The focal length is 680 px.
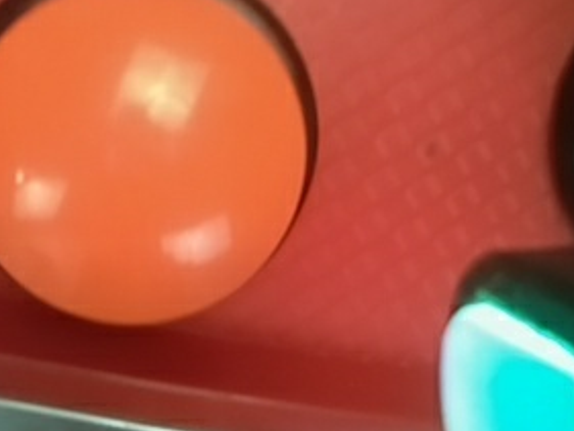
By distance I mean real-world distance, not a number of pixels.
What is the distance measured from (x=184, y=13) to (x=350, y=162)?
0.07 meters

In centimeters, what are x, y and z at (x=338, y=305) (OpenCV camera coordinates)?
(1.3, 2.4, 18.5)

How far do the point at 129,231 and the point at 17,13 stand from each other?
1.98 inches

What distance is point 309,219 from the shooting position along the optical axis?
17.8 centimetres

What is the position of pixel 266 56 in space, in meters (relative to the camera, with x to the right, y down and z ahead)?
(-0.004, -0.032, 0.135)

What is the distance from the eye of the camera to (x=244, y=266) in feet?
0.47

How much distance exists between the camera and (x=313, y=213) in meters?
0.18

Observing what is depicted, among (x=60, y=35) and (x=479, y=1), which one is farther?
(x=479, y=1)

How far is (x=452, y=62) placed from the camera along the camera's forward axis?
6.90 inches

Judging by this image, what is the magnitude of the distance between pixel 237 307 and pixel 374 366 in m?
0.04

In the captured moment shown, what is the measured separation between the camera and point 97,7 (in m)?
0.12

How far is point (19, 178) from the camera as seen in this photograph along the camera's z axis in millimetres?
130

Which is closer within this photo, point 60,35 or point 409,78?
point 60,35

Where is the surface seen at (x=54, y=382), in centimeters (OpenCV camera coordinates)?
(-5.6, 4.1, 16.3)

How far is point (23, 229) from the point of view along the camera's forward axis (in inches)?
5.24

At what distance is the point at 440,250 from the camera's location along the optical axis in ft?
0.61

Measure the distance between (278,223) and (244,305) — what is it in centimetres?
4.3

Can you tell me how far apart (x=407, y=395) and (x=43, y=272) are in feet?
0.34

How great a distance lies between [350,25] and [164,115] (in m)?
0.06

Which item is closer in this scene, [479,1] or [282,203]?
[282,203]

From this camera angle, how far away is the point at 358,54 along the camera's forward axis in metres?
0.17
